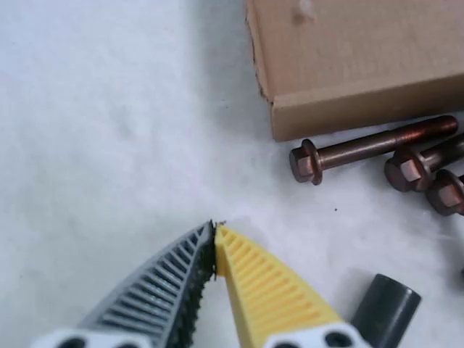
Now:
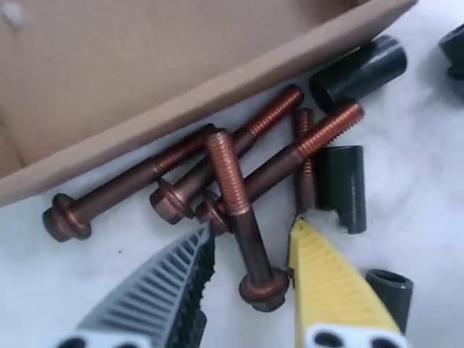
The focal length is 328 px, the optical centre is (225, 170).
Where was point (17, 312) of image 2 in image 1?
hidden
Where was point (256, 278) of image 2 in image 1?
out of view
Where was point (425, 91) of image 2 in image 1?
out of view
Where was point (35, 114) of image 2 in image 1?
[286, 82]
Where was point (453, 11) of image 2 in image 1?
out of view
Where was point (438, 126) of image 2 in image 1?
out of view
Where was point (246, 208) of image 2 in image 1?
out of view
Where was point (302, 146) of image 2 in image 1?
out of view
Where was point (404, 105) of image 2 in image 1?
out of view
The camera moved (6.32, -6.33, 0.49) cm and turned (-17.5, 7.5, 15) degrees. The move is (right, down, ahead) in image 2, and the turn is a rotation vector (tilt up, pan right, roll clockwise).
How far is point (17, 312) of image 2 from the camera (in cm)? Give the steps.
Match in image 1: hidden, so can't triangulate
Depth by eye ≈ 13.8 cm
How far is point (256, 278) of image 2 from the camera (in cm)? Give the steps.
Match in image 1: out of view, so can't triangulate
Depth by eye ≈ 11.3 cm
